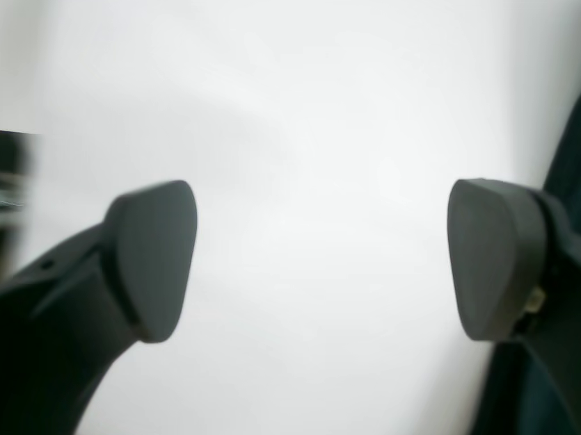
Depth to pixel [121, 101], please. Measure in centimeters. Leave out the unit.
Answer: 22.8
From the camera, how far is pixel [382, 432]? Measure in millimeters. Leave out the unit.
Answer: 198
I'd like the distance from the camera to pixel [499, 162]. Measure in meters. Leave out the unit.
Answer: 0.167
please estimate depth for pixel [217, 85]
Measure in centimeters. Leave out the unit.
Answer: 21.1
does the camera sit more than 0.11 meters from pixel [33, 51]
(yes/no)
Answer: Yes
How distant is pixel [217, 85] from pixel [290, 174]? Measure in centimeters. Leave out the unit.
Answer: 6.2
